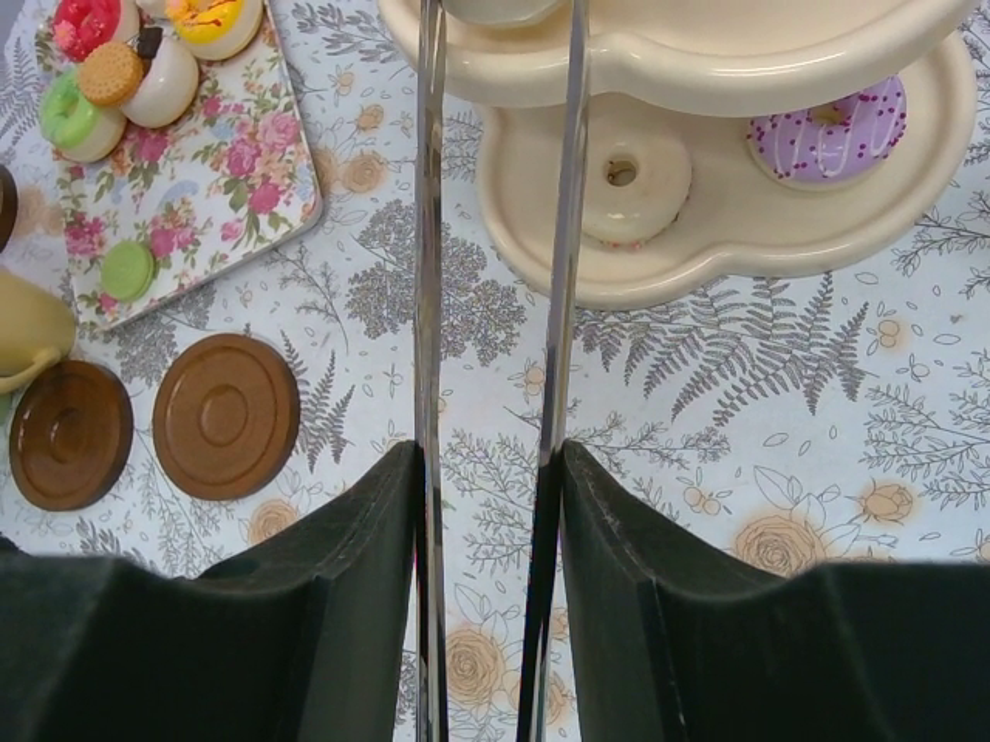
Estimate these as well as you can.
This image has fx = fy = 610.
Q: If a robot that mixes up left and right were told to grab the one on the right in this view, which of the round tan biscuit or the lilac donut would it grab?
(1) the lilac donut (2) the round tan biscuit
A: 2
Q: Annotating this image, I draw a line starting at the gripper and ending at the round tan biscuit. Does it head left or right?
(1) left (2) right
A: 1
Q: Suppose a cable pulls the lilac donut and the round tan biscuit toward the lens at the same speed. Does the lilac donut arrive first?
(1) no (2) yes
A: 2
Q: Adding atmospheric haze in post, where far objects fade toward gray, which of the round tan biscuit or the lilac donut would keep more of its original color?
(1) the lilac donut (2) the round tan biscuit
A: 1
